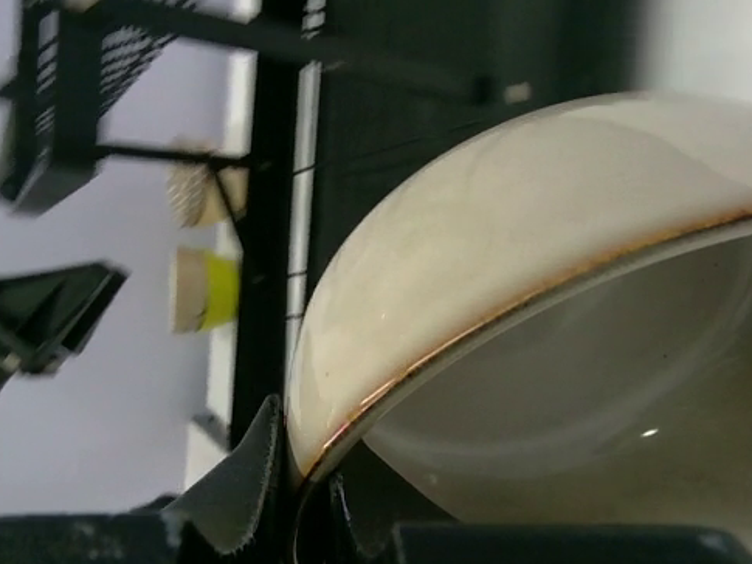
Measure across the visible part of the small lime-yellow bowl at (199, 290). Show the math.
Real span ≈ 10.6 cm
Opposite edges: (206, 248), (206, 330)
Span in pixels = 330 − 248 = 82 px
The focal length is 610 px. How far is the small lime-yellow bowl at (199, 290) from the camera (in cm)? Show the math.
Depth = focal length × real span ÷ span in pixels = 610 × 10.6 ÷ 82 = 78.9 cm
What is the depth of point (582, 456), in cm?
17.0
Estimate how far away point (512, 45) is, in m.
0.266
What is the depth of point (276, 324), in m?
0.538
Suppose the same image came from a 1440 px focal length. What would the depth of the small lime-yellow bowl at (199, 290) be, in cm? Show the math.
Depth = focal length × real span ÷ span in pixels = 1440 × 10.6 ÷ 82 = 186.1 cm
